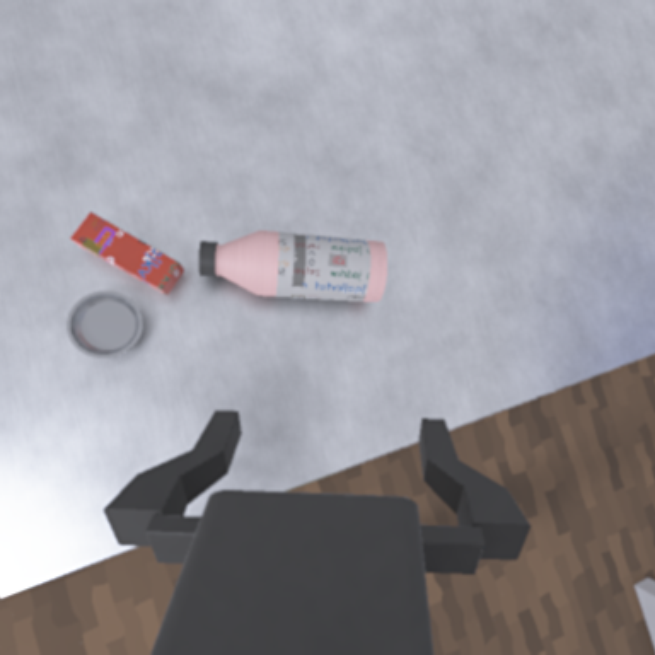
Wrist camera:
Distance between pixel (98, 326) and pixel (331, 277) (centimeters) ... 19.9
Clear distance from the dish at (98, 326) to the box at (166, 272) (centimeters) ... 1.7
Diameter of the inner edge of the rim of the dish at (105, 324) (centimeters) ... 5.0
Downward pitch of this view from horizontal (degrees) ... 78
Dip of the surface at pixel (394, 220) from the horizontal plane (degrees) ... 0
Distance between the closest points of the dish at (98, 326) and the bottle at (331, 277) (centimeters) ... 5.7
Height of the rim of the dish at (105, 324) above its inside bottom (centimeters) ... 0.9
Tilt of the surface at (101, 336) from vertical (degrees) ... 90
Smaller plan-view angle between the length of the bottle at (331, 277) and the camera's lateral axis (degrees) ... 1
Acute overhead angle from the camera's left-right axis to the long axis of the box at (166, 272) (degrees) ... 29
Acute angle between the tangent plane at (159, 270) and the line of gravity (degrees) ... 89
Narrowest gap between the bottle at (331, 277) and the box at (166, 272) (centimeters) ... 1.6
